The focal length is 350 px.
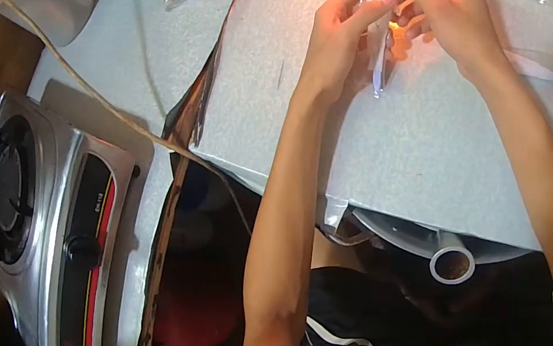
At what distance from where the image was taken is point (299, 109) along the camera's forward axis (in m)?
0.344

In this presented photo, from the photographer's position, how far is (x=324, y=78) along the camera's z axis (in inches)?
12.83

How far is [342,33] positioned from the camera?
0.976 feet

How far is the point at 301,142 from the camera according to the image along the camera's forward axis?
1.160ft

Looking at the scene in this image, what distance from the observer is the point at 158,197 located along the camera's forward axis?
46.4 centimetres

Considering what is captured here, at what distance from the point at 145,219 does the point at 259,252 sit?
194 millimetres

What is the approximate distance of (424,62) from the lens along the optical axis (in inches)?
14.77

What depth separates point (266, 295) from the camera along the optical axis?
356 millimetres

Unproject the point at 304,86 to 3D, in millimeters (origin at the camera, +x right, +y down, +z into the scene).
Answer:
(26, -85, 340)

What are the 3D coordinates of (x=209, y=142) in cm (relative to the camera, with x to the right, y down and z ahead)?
(-8.9, -3.8, 45.5)

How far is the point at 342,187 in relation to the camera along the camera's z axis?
0.391 metres

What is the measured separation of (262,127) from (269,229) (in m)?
0.131

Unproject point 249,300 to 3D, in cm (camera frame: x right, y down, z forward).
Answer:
(-3.6, 13.7, 36.5)

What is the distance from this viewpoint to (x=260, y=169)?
0.427 metres

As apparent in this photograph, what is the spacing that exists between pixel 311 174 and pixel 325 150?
4.0 cm
